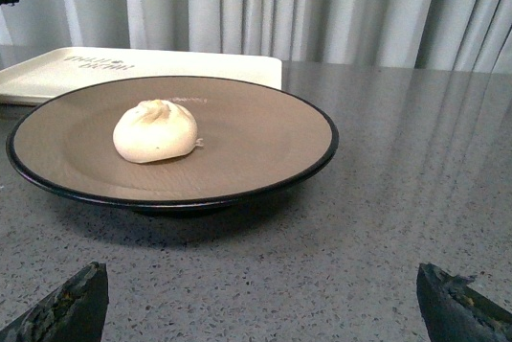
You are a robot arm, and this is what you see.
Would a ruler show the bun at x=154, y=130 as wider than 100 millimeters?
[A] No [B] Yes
A
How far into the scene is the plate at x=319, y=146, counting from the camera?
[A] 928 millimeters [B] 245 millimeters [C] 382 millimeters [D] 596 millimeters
B
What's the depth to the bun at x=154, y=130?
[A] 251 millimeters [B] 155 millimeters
A
